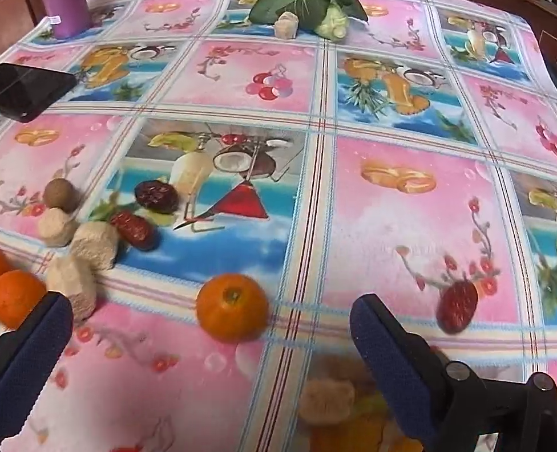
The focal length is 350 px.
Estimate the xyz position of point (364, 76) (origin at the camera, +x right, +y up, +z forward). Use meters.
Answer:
(0.086, 0.137, 0.302)

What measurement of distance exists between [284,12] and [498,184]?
28.8cm

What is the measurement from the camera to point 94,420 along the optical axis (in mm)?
126

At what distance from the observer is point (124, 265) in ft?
0.583

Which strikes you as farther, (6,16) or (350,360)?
(6,16)

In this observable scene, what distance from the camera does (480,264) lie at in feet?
0.612

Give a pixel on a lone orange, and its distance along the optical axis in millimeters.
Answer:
[232, 307], 141 millimeters

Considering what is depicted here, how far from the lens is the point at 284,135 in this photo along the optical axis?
0.244 metres

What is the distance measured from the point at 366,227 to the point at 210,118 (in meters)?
0.142

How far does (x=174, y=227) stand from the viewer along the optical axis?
19.5 cm

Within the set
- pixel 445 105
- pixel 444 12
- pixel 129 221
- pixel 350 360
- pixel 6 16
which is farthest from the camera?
pixel 6 16

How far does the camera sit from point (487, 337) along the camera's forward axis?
160 mm

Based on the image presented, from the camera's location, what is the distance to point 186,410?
0.446 ft

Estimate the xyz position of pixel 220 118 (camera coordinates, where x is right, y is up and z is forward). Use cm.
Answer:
(-4.2, 8.2, 25.4)

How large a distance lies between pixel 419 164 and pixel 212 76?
195mm

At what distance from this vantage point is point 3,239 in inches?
7.06

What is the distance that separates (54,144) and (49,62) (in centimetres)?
19.6

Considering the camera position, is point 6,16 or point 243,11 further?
point 6,16
